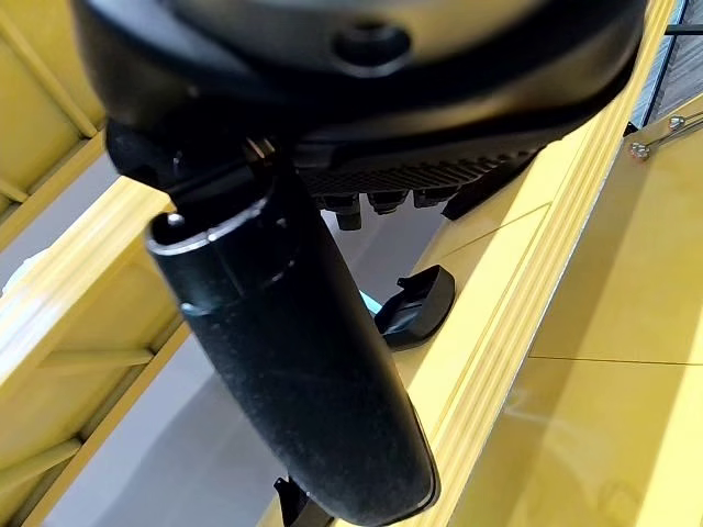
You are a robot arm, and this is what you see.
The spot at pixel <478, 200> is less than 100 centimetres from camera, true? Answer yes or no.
yes
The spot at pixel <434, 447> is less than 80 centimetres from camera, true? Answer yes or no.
yes
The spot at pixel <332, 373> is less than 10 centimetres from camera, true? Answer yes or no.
yes
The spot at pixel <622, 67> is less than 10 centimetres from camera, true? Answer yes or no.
yes
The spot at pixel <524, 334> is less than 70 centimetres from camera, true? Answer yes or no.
yes
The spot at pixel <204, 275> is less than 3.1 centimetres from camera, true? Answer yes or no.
no
